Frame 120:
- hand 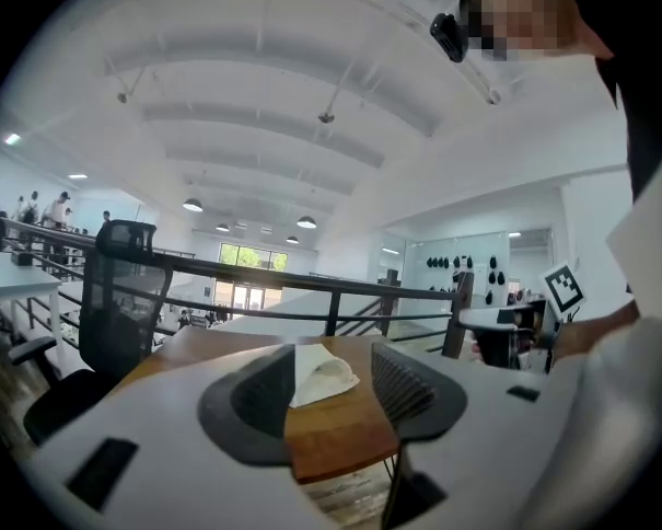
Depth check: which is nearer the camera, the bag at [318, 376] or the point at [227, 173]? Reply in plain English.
It's the bag at [318, 376].
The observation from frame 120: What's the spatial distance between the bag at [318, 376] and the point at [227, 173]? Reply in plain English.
Roughly 17.8 feet.
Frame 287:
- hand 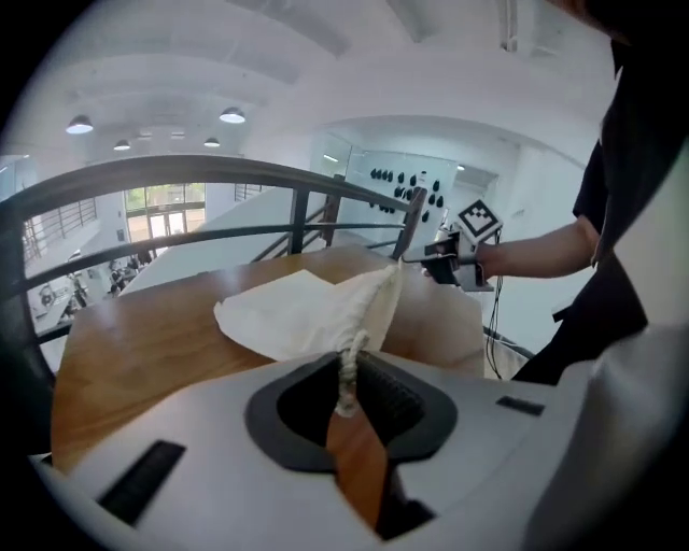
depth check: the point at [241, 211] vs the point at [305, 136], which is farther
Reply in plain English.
The farther one is the point at [305, 136].
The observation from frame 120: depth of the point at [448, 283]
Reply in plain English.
The point at [448, 283] sits about 11.6 feet away.
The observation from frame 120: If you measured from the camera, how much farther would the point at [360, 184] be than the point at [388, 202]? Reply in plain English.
The point at [360, 184] sits 3.9 feet further back.
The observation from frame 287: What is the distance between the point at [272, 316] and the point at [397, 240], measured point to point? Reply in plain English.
Roughly 5.7 feet in a straight line.
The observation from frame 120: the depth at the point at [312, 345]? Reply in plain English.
Roughly 2.1 feet.
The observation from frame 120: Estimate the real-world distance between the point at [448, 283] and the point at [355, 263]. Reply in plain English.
roughly 8.0 feet
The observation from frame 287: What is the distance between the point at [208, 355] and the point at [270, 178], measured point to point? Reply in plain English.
1.8 feet or so.
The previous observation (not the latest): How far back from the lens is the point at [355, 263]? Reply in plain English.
Around 14.5 feet.
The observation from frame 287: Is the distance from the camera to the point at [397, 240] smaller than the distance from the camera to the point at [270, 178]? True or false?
False
